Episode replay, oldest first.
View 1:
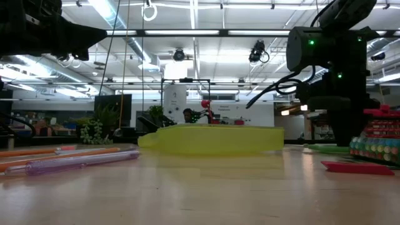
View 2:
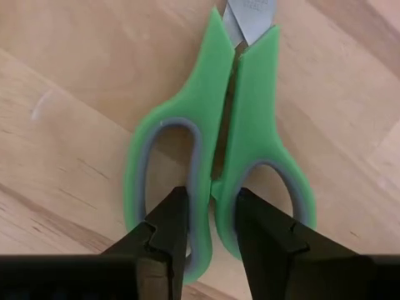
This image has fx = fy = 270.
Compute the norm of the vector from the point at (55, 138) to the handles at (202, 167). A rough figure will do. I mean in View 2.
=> approx. 2 in
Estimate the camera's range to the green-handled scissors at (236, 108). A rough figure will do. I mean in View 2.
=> approx. 4 in
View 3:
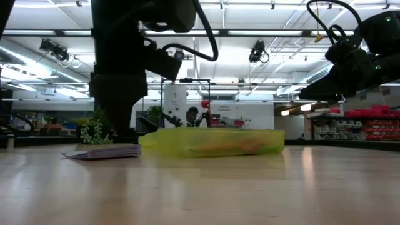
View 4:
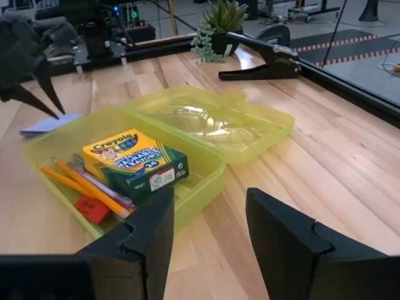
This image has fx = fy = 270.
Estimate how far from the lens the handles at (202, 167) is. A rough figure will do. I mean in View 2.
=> approx. 4 in
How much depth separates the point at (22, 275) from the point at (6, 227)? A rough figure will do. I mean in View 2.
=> approx. 3 in
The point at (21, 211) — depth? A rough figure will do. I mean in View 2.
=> approx. 4 in
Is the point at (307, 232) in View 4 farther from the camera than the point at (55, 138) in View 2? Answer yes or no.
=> no
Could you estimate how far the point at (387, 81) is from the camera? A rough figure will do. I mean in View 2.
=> approx. 4 in
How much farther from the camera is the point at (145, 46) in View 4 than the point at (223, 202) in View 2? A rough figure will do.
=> 23 in
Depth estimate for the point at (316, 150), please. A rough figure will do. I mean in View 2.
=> approx. 4 in
